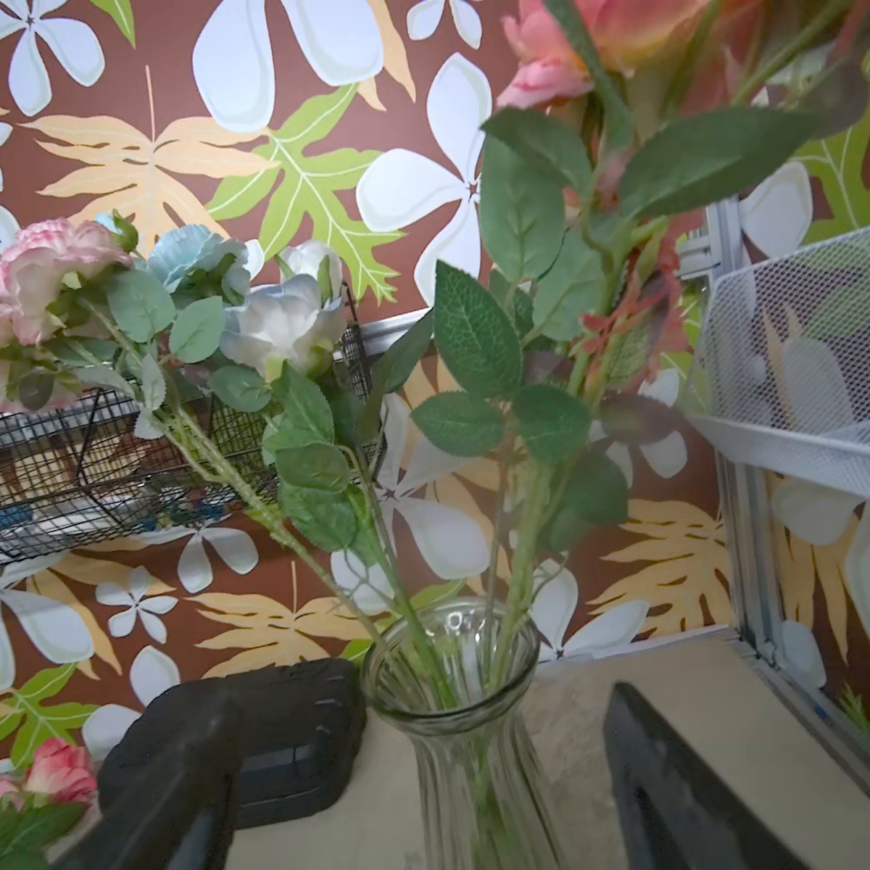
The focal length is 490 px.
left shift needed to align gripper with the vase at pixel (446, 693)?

No

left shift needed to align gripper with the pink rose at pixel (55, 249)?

Yes

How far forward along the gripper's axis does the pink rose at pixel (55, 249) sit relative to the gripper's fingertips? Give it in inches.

8.7 in

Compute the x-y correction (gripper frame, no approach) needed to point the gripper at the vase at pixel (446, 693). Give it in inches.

Right: 0.5 in, down: 5.5 in

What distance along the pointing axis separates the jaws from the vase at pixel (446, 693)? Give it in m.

0.111 m

